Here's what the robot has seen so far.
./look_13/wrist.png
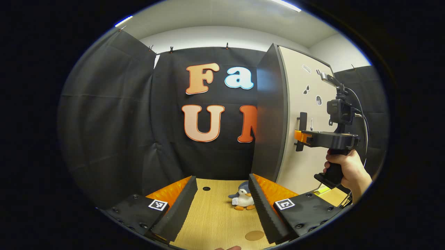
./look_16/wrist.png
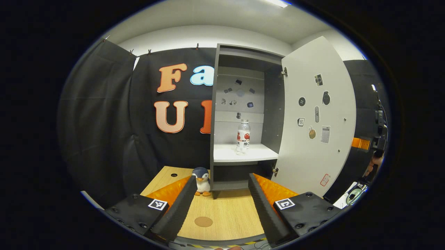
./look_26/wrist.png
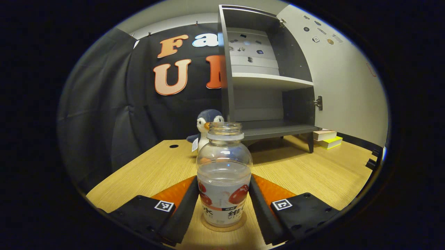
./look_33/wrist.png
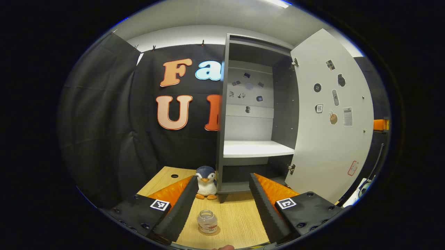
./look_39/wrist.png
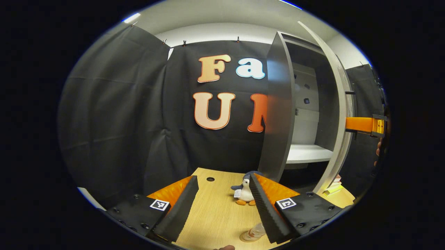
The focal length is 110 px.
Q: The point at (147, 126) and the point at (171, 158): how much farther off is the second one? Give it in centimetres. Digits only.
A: 17.2
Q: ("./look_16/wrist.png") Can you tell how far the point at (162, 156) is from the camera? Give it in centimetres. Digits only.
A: 91.6
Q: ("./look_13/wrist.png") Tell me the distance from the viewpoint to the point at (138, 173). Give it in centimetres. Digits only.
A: 54.2
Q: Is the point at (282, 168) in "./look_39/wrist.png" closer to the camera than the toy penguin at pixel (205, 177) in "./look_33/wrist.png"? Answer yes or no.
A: yes
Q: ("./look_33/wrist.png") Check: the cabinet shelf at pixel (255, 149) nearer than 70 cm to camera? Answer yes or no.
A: yes
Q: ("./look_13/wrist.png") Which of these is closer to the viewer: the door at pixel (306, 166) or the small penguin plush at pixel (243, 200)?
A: door
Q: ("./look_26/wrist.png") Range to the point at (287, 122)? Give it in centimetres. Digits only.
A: 47.1
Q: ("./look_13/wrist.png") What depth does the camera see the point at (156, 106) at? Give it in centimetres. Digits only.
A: 76.2
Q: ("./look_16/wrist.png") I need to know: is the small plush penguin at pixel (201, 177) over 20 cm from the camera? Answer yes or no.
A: yes
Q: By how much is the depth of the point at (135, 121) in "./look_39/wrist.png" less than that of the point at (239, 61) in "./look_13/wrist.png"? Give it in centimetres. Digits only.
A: 22.2
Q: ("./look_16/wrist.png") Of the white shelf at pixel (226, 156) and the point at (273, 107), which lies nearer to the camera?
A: white shelf at pixel (226, 156)
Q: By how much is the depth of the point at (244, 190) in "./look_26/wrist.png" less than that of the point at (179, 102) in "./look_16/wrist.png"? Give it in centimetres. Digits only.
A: 76.4
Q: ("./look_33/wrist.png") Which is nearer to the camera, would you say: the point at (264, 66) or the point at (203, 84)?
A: point at (264, 66)
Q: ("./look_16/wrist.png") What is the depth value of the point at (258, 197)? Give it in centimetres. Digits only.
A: 9.4
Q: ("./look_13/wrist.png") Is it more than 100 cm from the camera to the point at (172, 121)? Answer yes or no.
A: no
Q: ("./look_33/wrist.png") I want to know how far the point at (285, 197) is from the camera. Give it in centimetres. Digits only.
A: 7.5
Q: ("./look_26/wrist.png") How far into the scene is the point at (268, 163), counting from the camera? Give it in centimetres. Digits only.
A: 36.6
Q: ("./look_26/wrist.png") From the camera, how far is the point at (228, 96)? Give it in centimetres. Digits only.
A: 30.9
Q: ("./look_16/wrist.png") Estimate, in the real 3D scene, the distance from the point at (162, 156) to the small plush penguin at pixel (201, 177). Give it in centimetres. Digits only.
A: 54.7
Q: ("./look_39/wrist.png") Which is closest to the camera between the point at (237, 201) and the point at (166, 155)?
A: point at (237, 201)
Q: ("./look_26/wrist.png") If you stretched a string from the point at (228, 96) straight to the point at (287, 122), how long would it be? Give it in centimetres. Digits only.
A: 34.8
